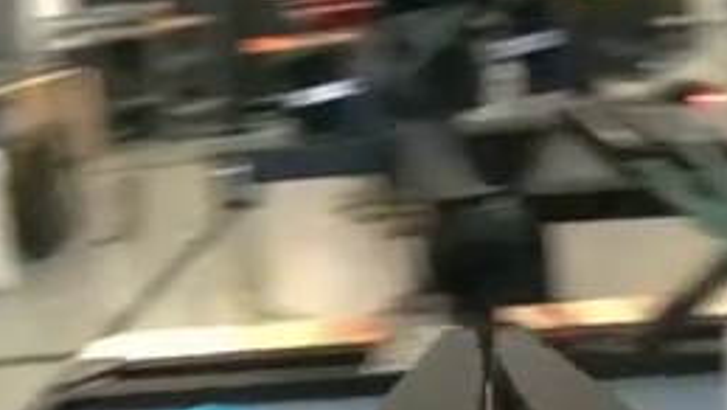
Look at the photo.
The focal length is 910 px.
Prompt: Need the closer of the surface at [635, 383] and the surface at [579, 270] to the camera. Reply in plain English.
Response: Between the surface at [579, 270] and the surface at [635, 383], the nearer to the camera turns out to be the surface at [635, 383].

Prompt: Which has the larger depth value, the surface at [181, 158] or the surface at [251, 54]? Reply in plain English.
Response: Comparing the surface at [251, 54] and the surface at [181, 158], the more distant object is the surface at [181, 158].

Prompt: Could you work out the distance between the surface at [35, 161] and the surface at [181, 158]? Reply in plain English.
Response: As the crow flies, the surface at [35, 161] to the surface at [181, 158] is 0.78 meters.

